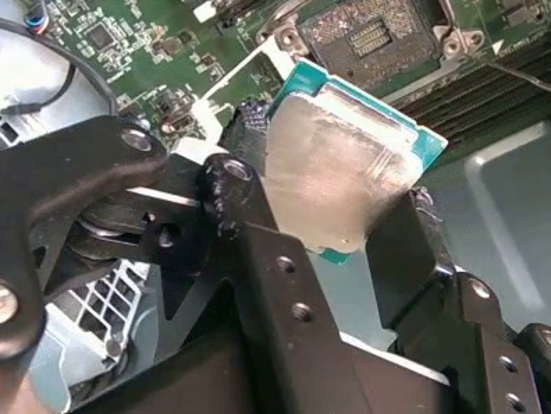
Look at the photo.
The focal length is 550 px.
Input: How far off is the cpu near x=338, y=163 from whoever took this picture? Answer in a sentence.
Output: That's 14.4 cm.
